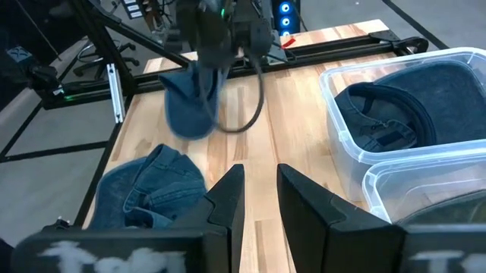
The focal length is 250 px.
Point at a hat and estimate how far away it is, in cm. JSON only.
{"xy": [150, 189], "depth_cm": 45.6}
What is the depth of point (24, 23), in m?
2.35
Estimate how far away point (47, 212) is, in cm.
152.0
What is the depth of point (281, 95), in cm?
60.2
